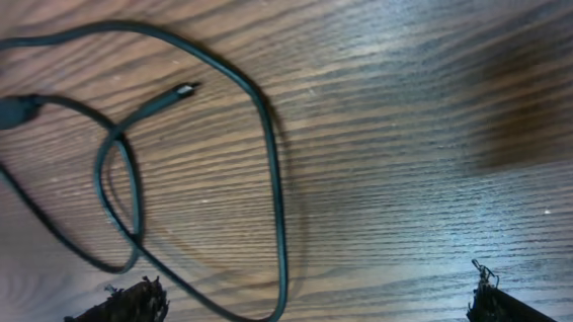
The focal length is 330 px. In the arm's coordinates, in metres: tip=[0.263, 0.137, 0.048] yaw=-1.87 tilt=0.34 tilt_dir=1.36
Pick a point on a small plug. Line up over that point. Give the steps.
Small plug: at (18, 106)
Going straight down, the gripper lands at: (366, 204)
Offset right in the picture ≈ -0.207 m
Offset up in the picture ≈ 0.028 m
Picture right, in the arm's axes = (cos(yaw), sin(yaw)) = (cos(-1.87), sin(-1.87)) = (-0.295, -0.956)
Picture up, in the arm's axes = (-sin(yaw), cos(yaw)) = (0.956, -0.295)
Move = offset right · picture right + offset up · picture up = -0.207 · (-0.295, -0.956) + 0.028 · (0.956, -0.295) = (0.088, 0.190) m
Goal = tip + move = (0.263, 0.137) + (0.088, 0.190) = (0.351, 0.327) m
Distance to move = √(0.088² + 0.190²) = 0.209 m
Lined up to begin with (within 0.02 m)? 0.209 ≥ 0.02, so no
